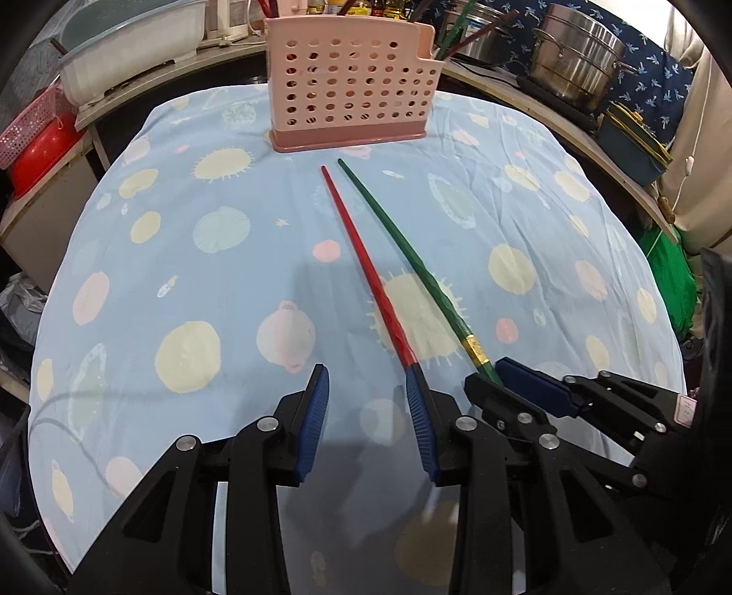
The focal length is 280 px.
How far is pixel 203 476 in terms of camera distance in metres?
0.06

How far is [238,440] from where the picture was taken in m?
0.07

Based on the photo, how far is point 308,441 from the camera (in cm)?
8.0

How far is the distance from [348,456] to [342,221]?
0.528ft

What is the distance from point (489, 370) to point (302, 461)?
127 mm

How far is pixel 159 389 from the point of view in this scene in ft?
0.41

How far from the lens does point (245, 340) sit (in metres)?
0.15

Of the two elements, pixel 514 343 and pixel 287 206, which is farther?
pixel 287 206

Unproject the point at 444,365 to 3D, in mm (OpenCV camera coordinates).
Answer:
(46, 40, 158)

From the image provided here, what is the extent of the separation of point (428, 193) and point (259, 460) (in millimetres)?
242

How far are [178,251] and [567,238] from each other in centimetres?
36.3

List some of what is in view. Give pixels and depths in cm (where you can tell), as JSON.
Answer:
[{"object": "white tub", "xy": [133, 46]}, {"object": "table", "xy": [182, 256], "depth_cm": 17.6}, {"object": "red chopstick", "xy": [364, 259], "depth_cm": 18.9}, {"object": "pink perforated utensil holder", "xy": [352, 82], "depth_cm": 21.5}, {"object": "green chopstick", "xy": [403, 247], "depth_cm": 20.1}]

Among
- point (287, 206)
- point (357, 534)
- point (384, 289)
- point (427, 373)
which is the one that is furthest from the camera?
point (287, 206)

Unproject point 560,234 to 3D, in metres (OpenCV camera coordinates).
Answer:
(0.204, -0.066, 0.240)

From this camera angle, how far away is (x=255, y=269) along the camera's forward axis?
178mm

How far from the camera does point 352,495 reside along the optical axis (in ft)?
0.37

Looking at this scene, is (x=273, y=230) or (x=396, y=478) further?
(x=273, y=230)

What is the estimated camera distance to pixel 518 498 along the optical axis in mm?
64
